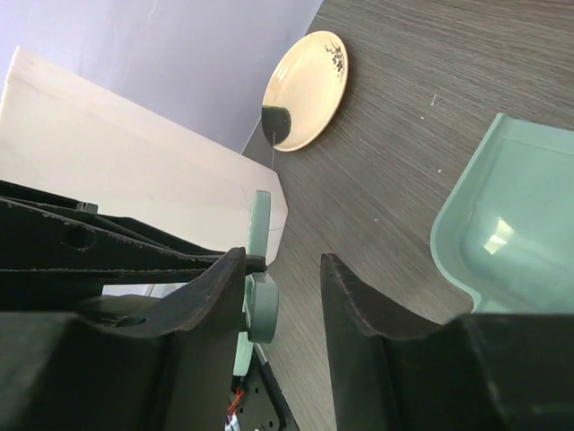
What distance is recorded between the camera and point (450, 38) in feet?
1.014

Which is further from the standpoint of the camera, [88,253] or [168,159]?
[168,159]

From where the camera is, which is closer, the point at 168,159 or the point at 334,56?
the point at 168,159

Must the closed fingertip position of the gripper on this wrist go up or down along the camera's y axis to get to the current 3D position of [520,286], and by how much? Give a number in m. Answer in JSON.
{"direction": "down", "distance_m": 0.031}

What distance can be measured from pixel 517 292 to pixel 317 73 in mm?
324

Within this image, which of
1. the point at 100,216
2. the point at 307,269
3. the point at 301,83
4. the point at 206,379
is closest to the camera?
the point at 206,379

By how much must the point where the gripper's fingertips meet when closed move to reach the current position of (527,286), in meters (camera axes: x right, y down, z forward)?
(0.164, 0.030, 0.084)

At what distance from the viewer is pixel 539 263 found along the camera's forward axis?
0.231m

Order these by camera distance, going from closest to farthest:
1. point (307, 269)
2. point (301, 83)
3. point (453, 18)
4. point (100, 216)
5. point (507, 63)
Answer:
point (100, 216) < point (507, 63) < point (453, 18) < point (307, 269) < point (301, 83)

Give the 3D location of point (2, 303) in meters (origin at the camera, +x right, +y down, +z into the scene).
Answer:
(-0.096, 0.029, 0.116)

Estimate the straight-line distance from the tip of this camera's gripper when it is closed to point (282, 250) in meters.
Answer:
0.282

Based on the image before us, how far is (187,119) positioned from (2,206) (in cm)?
47.7

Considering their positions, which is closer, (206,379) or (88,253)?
(206,379)

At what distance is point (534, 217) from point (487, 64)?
0.131m

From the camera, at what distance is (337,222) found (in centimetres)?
37.1

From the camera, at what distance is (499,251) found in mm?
250

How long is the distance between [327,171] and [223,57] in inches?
10.25

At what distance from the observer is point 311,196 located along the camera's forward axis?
409mm

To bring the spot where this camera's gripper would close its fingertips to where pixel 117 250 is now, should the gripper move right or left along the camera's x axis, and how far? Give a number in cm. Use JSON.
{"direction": "left", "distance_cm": 5.9}

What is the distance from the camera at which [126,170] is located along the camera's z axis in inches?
11.63

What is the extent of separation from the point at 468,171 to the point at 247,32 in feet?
1.294

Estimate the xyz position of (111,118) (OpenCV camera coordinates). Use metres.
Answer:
(-0.149, -0.081, 0.294)

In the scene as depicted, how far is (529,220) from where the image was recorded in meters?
0.239

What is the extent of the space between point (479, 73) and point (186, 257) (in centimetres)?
27.7

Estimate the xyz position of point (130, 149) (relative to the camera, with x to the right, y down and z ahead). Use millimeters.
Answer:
(-136, -57, 301)

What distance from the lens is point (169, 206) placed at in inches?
12.82

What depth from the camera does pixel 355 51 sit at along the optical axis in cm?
39.7
